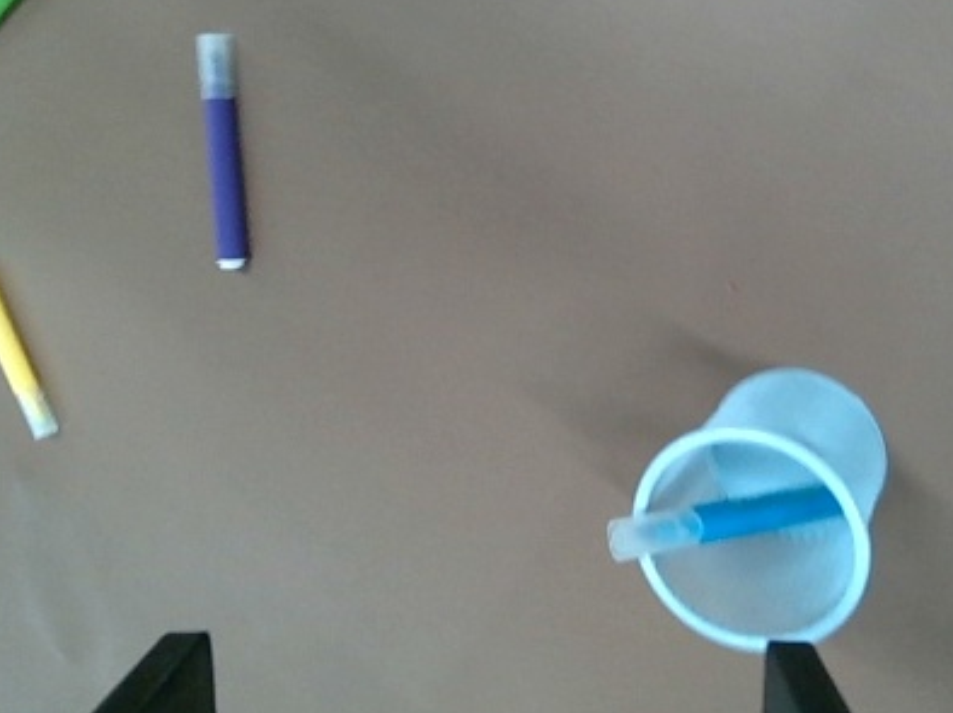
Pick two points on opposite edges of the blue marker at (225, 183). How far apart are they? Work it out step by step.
Physical size ≈ 13.2 cm
Opposite edges: (214, 33), (232, 270)
Apparent size = √((232 − 214)² + (270 − 33)²) = 238 px
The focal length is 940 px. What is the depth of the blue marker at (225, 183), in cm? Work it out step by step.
Depth = focal length × physical size ÷ apparent size = 940 × 13.2 ÷ 238 = 52.1 cm
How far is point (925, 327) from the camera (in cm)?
39.8
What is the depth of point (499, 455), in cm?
50.4
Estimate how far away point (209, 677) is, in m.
0.15
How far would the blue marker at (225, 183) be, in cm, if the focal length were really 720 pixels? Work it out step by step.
Depth = focal length × physical size ÷ apparent size = 720 × 13.2 ÷ 238 = 39.9 cm
